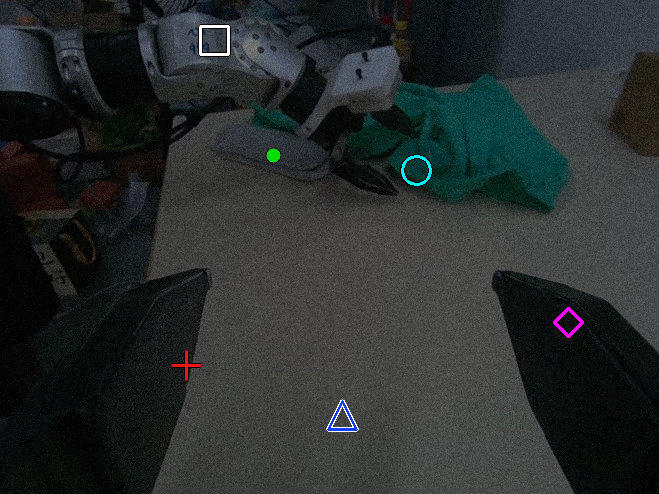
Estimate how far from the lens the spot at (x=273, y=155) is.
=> about 18 inches
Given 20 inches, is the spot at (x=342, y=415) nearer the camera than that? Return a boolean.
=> true
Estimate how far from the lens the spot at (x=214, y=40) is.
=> about 12 inches
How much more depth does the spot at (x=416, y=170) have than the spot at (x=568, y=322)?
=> about 12 inches
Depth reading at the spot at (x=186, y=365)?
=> about 3 inches
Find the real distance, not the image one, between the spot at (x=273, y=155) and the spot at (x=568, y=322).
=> about 16 inches
